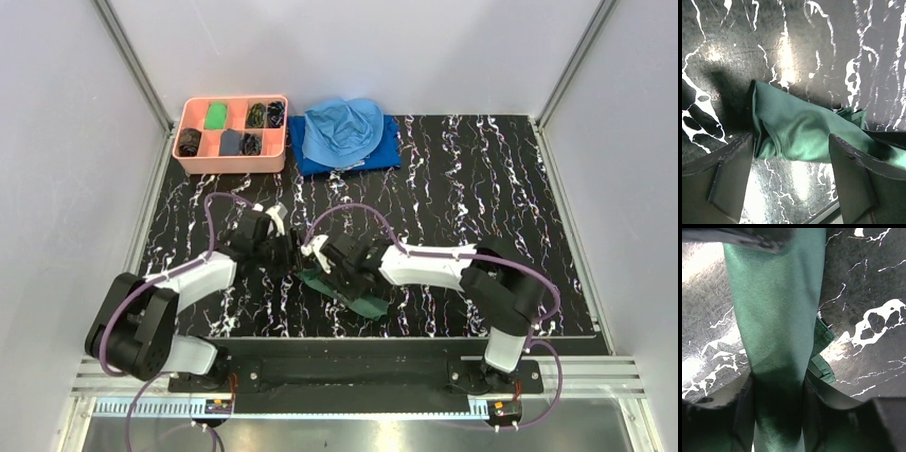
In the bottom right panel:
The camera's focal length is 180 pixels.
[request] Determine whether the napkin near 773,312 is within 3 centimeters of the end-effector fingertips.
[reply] No
